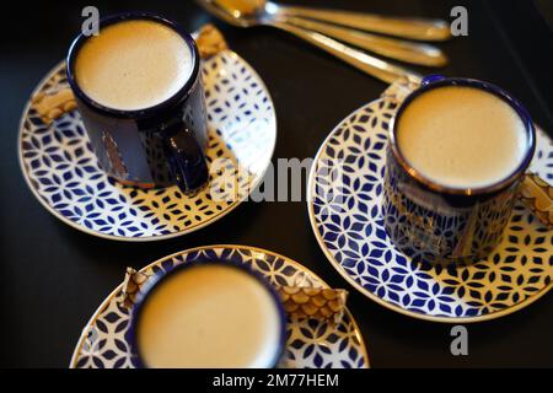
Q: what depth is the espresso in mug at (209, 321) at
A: 0.461 m.
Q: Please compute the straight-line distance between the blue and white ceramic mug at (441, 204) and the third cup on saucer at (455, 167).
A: 0.017 m.
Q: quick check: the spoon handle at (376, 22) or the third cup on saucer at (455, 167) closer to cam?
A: The third cup on saucer.
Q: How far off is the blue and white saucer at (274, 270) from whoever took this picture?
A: 0.502 m.
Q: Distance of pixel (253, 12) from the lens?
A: 0.613 m.
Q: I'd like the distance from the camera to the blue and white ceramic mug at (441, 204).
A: 0.474 m.
